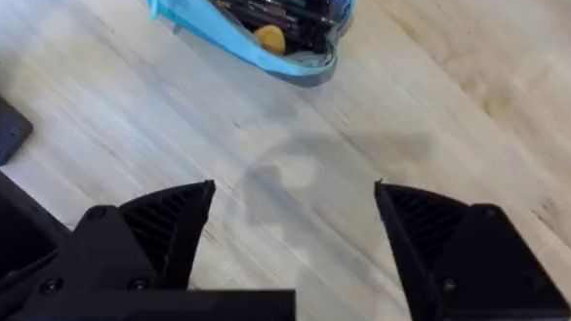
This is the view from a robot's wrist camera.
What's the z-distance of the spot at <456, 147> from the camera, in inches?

16.7 in

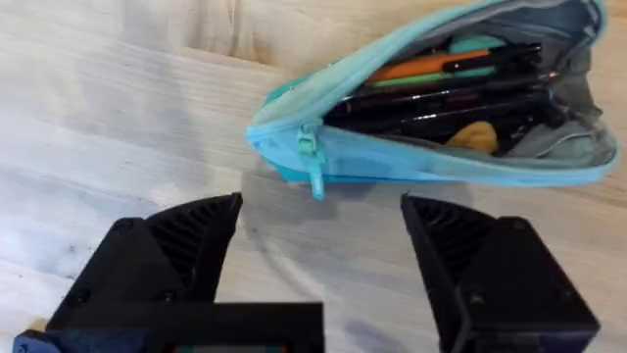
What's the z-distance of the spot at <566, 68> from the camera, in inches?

9.5 in

